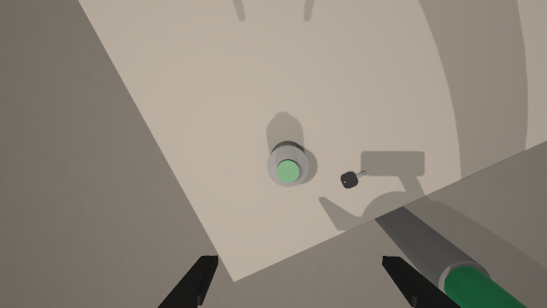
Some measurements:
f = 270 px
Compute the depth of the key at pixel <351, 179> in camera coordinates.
48.0cm

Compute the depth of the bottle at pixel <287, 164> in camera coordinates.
35.6cm

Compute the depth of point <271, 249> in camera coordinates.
50.9cm

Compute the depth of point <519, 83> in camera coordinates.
44.9cm

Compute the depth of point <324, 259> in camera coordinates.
136.2cm

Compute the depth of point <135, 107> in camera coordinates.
131.5cm

